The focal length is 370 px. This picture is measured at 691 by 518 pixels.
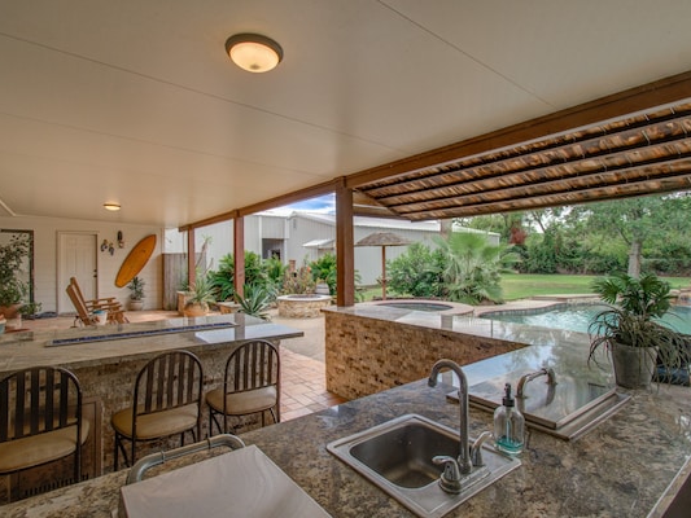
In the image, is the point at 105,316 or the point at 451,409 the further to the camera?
the point at 105,316

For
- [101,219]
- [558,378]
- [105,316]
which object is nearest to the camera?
[558,378]

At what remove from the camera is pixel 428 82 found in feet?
6.82

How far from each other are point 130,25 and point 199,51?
0.29 m

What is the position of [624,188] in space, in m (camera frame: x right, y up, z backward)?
(2.69, 0.68, -3.74)

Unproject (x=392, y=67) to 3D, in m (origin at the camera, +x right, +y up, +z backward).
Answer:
(0.23, 0.97, -1.91)

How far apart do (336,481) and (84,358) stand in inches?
71.7

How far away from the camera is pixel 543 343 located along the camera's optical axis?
2.65m

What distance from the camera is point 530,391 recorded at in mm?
1673

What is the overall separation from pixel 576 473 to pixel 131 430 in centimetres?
200

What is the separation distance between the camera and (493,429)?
4.36 ft

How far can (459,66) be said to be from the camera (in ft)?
6.30

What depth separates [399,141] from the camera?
3.09 metres

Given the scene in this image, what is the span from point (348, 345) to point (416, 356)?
2.95ft

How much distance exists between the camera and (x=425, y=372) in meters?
3.28

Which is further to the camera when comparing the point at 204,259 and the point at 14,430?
the point at 204,259

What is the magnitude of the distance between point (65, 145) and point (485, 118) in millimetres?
3370

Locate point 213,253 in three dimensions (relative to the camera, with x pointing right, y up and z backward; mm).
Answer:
(-4767, 207, -13142)

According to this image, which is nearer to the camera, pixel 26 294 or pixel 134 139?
pixel 134 139

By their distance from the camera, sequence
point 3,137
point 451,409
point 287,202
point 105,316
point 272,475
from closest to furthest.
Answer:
point 272,475 < point 451,409 < point 3,137 < point 287,202 < point 105,316

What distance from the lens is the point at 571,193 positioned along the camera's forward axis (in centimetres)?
413

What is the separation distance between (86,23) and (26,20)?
0.73 feet

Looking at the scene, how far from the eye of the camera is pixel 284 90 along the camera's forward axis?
2.12 metres
